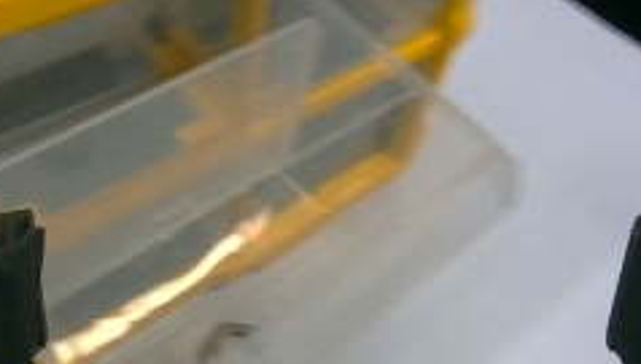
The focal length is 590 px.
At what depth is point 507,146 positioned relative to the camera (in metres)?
0.437

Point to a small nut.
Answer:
[222,335]

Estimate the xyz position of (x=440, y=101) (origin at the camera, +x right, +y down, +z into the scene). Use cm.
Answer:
(3.1, -2.1, 16.0)

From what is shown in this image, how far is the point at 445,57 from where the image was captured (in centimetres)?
31.9

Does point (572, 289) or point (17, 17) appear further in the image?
point (572, 289)

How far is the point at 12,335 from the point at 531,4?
1.830 feet

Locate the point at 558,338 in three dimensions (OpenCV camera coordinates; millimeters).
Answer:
(138, 91, 347)

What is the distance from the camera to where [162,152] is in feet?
0.558

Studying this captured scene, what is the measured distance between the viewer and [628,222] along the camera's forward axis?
1.345ft

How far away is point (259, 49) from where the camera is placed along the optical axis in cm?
16.9

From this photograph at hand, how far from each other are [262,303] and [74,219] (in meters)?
0.179

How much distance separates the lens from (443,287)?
0.356 meters

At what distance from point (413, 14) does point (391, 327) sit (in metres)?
0.169

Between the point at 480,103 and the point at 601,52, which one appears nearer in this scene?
the point at 480,103

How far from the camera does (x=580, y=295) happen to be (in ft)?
1.209

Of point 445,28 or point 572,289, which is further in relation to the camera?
point 572,289

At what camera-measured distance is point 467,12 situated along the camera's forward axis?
0.302 m

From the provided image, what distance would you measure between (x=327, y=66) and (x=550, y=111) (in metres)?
0.325
